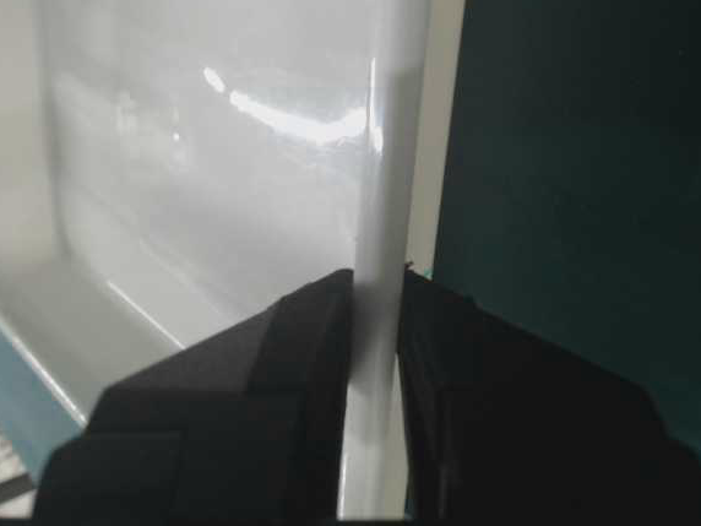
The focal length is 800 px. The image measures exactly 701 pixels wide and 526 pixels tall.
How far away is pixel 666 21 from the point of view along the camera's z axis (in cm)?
13.1

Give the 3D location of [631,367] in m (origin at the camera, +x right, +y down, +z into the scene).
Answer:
(0.054, 0.020, 0.152)

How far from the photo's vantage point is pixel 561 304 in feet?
0.53

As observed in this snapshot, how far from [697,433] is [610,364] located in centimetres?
2.0

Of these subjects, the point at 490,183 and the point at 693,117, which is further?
the point at 490,183

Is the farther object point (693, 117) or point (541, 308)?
point (541, 308)

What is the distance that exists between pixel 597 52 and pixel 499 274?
51 millimetres

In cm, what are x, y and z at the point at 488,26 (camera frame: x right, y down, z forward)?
(2.7, -4.7, 15.8)

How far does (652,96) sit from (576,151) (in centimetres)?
1.8

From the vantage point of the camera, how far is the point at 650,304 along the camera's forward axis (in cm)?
14.5

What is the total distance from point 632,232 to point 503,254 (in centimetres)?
3.1

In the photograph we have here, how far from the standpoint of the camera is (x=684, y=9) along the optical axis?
12.8 centimetres

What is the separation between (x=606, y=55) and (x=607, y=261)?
3.8cm

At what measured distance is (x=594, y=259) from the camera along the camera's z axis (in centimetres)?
15.2

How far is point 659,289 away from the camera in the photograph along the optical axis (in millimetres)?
143

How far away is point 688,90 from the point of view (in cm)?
13.0

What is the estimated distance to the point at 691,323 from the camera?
14.0 centimetres

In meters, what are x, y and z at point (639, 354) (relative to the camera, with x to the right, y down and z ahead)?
(0.055, 0.017, 0.150)

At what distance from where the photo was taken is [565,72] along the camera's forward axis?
0.483 ft

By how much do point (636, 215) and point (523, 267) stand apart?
0.03 m
